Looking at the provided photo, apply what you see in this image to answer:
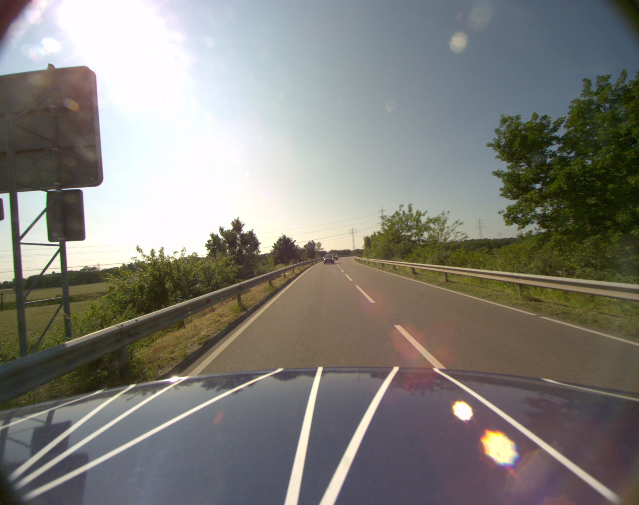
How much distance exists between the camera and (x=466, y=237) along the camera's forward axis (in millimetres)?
17776

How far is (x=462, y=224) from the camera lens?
59.3 ft

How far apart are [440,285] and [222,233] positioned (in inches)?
761

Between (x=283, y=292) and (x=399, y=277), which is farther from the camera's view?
(x=399, y=277)

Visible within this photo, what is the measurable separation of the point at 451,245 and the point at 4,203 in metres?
22.8

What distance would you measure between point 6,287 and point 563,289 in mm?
9734

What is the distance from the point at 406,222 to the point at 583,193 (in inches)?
748

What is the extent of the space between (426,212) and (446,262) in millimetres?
16950

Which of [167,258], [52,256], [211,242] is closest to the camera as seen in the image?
[52,256]

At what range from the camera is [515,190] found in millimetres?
8986

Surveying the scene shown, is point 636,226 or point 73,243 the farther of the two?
point 636,226

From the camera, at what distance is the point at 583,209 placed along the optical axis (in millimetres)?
8499

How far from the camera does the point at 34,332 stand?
21658 mm

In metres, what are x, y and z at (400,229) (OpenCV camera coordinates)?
(9.74, -3.16, 27.55)

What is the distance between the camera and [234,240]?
844 inches

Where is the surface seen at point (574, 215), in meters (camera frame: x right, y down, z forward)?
(9.99, -1.57, 8.83)

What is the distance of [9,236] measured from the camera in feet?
8.89

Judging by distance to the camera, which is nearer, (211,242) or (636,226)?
(636,226)

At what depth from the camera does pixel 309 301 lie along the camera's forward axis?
7951mm

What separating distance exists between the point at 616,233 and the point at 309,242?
54886mm

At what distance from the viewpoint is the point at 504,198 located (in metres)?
9.75

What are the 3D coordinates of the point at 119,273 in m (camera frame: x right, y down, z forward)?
(-8.30, 0.77, 9.26)

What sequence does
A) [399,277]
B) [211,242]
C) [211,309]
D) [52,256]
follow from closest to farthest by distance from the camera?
[52,256], [211,309], [399,277], [211,242]
